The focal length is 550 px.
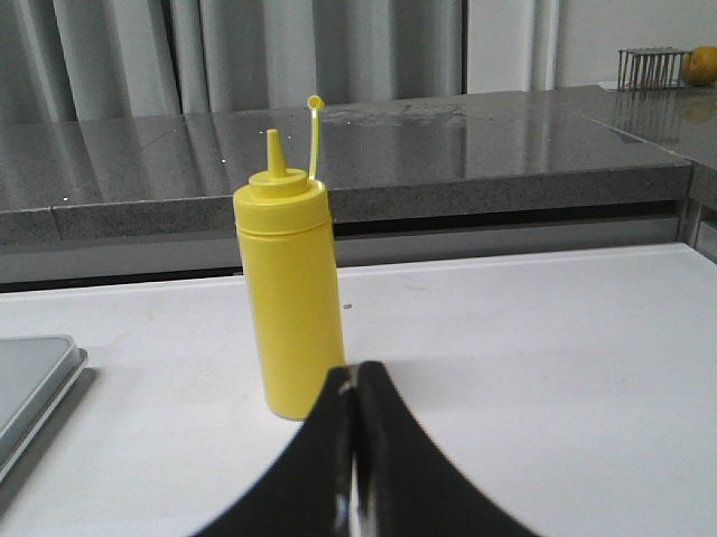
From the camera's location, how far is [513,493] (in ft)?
1.061

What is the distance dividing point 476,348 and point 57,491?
1.038 feet

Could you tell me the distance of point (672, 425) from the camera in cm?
36.4

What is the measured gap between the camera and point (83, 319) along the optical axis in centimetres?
55.7

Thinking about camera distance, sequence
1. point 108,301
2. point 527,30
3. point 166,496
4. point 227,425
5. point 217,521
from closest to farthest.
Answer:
point 217,521 → point 166,496 → point 227,425 → point 108,301 → point 527,30

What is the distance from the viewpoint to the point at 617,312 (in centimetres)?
49.5

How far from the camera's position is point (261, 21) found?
1.110 meters

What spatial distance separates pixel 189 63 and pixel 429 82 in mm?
476

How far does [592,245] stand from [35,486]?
0.562 m

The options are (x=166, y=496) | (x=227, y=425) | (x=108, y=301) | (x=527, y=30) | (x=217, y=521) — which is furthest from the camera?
(x=527, y=30)

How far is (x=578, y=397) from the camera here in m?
0.395

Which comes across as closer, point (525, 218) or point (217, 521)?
point (217, 521)

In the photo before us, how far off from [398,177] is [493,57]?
606 millimetres

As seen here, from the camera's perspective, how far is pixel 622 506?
12.19 inches

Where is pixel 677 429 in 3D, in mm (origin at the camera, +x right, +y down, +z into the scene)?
(209, 112, 361)

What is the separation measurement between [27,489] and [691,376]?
1.514ft

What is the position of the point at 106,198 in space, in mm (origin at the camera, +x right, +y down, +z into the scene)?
(-273, -63, 611)

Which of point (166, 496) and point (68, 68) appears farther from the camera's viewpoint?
point (68, 68)

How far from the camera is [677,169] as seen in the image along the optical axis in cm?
57.4

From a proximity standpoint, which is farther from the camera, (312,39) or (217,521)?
(312,39)

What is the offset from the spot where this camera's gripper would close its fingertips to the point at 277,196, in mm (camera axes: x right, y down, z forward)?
(-50, -68, 220)

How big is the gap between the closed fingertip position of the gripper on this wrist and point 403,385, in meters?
0.315

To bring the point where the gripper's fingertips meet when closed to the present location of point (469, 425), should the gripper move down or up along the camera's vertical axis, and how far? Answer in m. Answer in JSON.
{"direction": "down", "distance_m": 0.084}

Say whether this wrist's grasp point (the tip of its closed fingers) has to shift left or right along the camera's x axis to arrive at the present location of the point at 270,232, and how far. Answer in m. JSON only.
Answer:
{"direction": "left", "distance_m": 0.054}

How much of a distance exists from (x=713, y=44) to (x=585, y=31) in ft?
0.837

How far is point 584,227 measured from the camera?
613 millimetres

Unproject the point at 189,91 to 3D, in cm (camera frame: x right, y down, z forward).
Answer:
(-32.9, -32.8, 110.6)
